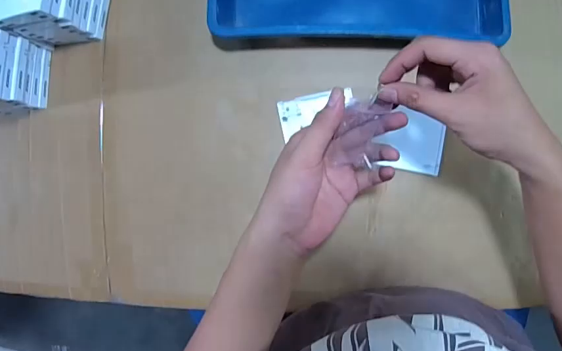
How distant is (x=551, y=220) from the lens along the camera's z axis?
277 millimetres

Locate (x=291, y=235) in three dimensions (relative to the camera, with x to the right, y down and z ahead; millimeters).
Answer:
(9, 51, 343)

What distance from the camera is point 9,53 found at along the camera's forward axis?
414 millimetres

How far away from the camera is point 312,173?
331 mm

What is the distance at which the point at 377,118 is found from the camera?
34.2cm

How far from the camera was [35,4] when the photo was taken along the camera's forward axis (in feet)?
1.18

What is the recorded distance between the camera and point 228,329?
347 millimetres

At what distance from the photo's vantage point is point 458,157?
0.46 meters

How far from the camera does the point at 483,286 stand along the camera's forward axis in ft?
1.48

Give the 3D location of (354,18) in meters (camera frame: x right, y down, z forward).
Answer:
(0.085, -0.192, 0.459)

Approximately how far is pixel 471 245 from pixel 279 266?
10.21 inches

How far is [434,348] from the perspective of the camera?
0.955ft

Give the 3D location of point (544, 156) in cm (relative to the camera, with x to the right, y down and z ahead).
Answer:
(19.8, -2.0, 26.0)

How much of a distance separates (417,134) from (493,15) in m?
0.18
